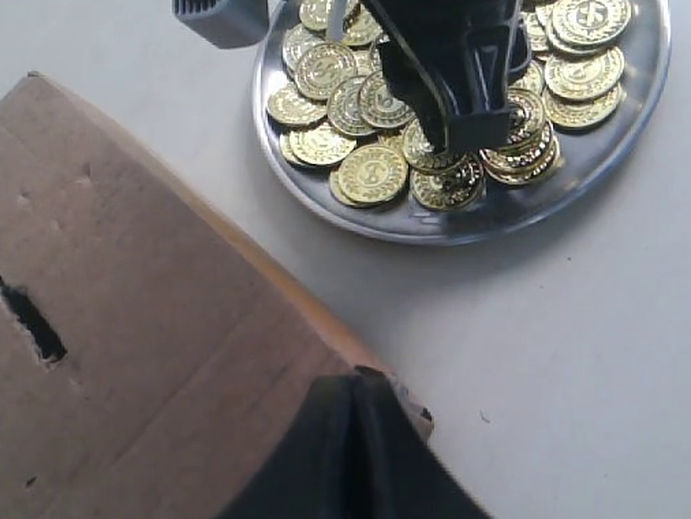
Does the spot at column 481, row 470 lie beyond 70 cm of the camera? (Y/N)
N.

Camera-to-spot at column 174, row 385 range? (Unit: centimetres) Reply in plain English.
Approximately 20.8 cm.

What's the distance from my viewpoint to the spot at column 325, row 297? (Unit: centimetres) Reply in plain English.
The spot at column 325, row 297 sits about 32.0 cm away.

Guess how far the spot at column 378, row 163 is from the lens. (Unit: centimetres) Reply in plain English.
It's 32.9 cm away.

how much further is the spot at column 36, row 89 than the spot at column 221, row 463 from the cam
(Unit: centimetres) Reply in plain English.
By about 7.8 cm.

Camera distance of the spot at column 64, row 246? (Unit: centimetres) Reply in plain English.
I'd say 24.0 cm.

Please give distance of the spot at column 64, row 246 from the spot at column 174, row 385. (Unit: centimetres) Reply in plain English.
~7.1 cm

